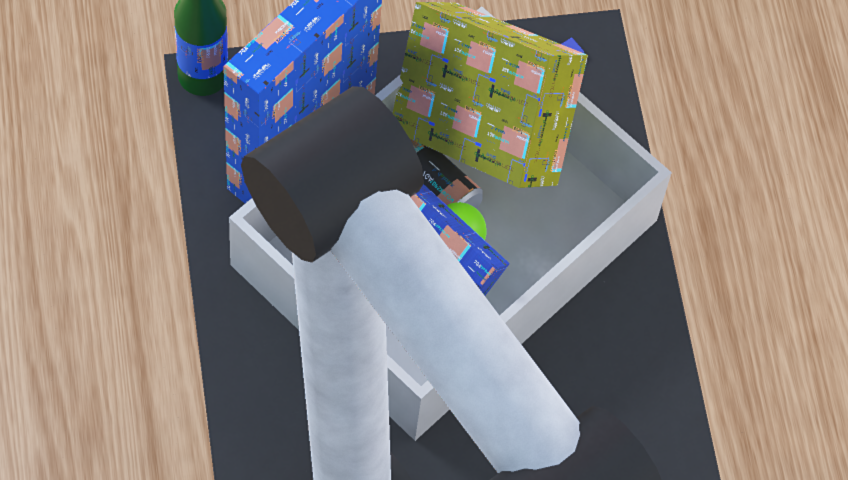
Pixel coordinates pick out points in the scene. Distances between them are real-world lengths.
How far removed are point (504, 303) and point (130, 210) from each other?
114.3cm

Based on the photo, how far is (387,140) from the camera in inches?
80.09

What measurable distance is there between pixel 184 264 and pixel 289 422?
1074mm

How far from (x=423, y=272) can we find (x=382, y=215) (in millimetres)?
57

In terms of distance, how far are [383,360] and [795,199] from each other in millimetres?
1732

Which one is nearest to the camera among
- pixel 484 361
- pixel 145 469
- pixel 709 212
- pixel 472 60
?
pixel 484 361

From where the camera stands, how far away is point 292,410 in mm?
2788

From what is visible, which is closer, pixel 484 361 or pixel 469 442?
pixel 484 361

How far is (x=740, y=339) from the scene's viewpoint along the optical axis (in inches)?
150.25

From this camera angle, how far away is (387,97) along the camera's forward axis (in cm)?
284.0

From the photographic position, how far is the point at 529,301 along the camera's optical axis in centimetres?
273.4

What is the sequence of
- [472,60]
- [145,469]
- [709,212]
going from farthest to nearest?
[709,212] → [145,469] → [472,60]

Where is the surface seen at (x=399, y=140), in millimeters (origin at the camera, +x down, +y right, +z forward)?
(-81, -20, 2037)

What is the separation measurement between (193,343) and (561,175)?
99.6cm

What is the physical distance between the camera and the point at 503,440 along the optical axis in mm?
2041

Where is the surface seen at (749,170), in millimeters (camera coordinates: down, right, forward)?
(-110, 515, 3949)

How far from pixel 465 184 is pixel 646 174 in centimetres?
20.6

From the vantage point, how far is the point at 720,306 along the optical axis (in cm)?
384.0

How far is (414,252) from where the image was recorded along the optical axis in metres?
2.036

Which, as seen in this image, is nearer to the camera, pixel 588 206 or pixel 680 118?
pixel 588 206

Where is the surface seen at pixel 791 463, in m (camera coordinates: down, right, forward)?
(0.334, 0.549, 3.730)

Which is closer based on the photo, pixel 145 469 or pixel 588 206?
pixel 588 206

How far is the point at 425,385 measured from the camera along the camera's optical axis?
2.680 metres
